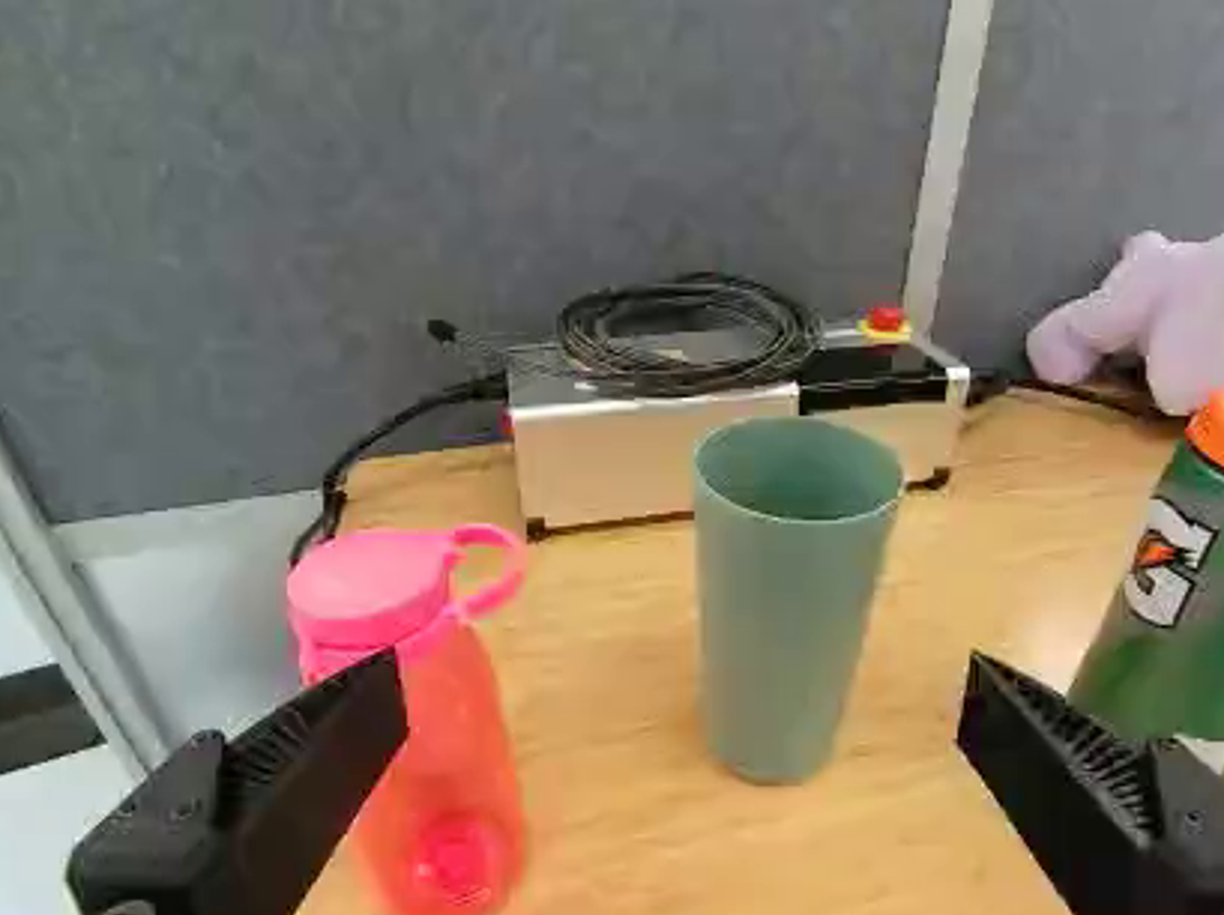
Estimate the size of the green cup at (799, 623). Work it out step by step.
True span ~ 17.9 cm
Edges: (799, 420), (799, 778)
Apparent span = 778 - 420 = 358 px
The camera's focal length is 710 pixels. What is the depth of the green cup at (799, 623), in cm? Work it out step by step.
Depth = focal length * true span / apparent span = 710 * 17.9 / 358 = 35.5 cm
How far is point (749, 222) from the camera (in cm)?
67.2
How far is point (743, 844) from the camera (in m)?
0.341
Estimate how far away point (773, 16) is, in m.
0.586
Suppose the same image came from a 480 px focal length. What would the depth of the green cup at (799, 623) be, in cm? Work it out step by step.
Depth = focal length * true span / apparent span = 480 * 17.9 / 358 = 24.0 cm
